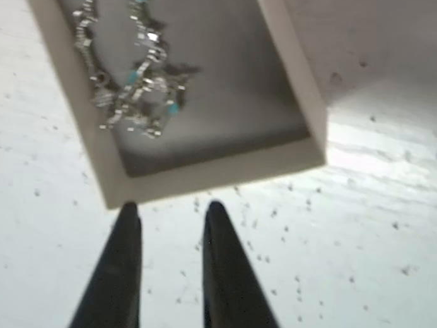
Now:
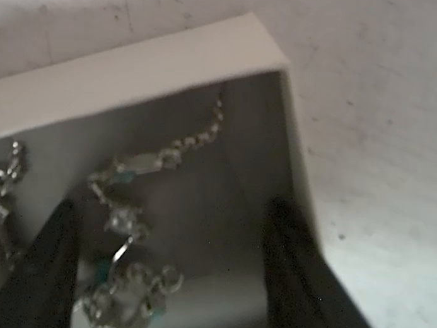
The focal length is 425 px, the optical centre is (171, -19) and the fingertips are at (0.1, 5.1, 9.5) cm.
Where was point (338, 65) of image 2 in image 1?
out of view
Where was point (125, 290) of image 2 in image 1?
[153, 92]
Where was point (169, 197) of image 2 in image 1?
[182, 25]
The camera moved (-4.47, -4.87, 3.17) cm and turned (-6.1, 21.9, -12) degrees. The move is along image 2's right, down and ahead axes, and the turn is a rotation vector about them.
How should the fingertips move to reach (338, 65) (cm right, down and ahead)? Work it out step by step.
Same point in image 1: out of view, so can't triangulate
Depth by eye ≈ 10.5 cm
Right of the camera ≈ 4.1 cm
Down from the camera ≈ 1.9 cm
Offset = (right, down, depth) - fingertips = (4.1, 1.9, 10.5) - (0.1, 5.1, 9.5) = (4.0, -3.2, 1.0) cm
Is that point where the fingertips would close? no
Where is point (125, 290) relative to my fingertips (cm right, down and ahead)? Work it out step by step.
Same point in image 1: (153, 92)
Lens distortion: small
With the camera's turn undone = (153, 92) rotated by (6.1, -21.9, 12) degrees = (-39, 29)
Disparity in y = 29 - 290 = -261 px
Pixels from centre = 29 - (-19) = 48 px
Depth = (focal length · move down - pixels from centre · move ahead) / disparity = (425 · (-4.87) - 48 · 3.17) / (-261) = (-2069.75 - 152.16) / (-261) = -2221.91 / (-261) = 8.5 cm
Right of the camera ≈ -0.9 cm
Down from the camera ≈ 5.8 cm
Offset = (right, down, depth) - fingertips = (-0.9, 5.8, 8.5) - (0.1, 5.1, 9.5) = (-1.0, 0.7, -1.0) cm
Is that point where the fingertips would close? yes
